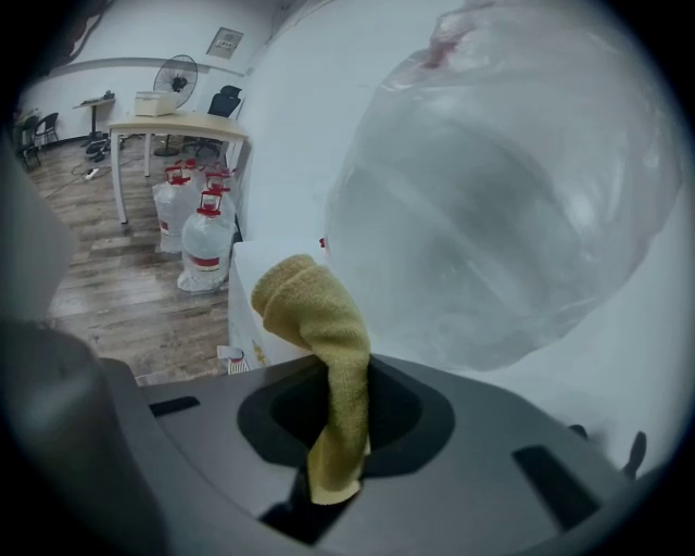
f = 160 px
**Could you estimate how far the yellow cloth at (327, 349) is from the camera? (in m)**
I'd say 0.090 m.

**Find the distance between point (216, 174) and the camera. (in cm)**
Close to 75.9 cm.

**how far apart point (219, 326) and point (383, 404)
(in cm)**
It's about 97.8 cm.

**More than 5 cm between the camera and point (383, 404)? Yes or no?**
Yes

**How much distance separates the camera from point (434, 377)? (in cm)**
It's about 6.8 cm away.

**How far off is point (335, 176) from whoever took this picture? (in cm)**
40.5 cm.

